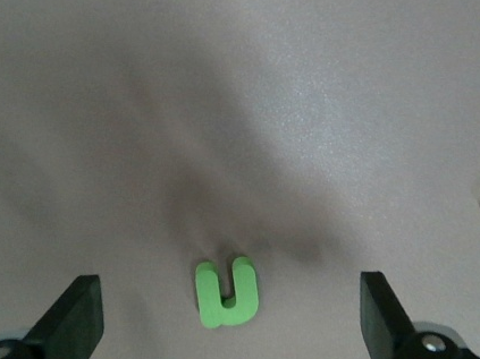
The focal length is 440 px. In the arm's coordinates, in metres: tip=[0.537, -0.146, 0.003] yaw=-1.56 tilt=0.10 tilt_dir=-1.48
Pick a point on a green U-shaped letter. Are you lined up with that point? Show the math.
Green U-shaped letter: at (234, 310)
Where the gripper would land: (231, 277)
Offset right in the image ≈ 0.001 m
Offset up in the image ≈ -0.013 m
Image right, in the arm's axes = (cos(yaw), sin(yaw)) = (cos(-1.56), sin(-1.56)) = (0.011, -1.000)
Image up, in the arm's axes = (-sin(yaw), cos(yaw)) = (1.000, 0.011)
Move = offset right × image right + offset up × image up = 0.001 × (0.011, -1.000) + (-0.013) × (1.000, 0.011) = (-0.013, -0.001) m
New position = tip + move = (0.537, -0.146) + (-0.013, -0.001) = (0.524, -0.147) m
Distance to move = √((-0.013)² + (-0.001)²) = 0.013 m
Lined up (within 0.02 m)? 0.013 < 0.02, so yes
